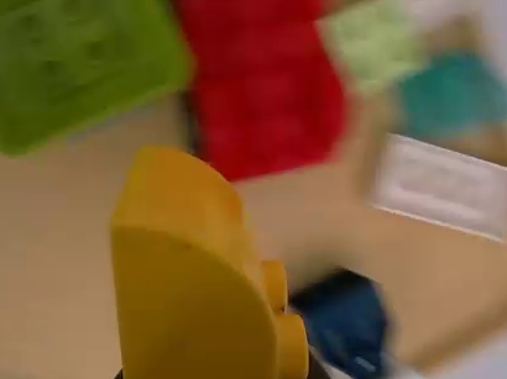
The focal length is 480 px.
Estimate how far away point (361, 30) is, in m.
0.203
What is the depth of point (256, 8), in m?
0.185
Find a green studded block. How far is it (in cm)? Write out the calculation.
Pixel: (371, 37)
Edge pixels: (355, 5), (392, 83)
Apparent size = √((392 − 355)² + (83 − 5)²) = 86 px
Actual size ≈ 3.7 cm
Depth = focal length × actual size ÷ apparent size = 480 × 3.7 ÷ 86 = 20.7 cm
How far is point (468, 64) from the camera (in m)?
0.224
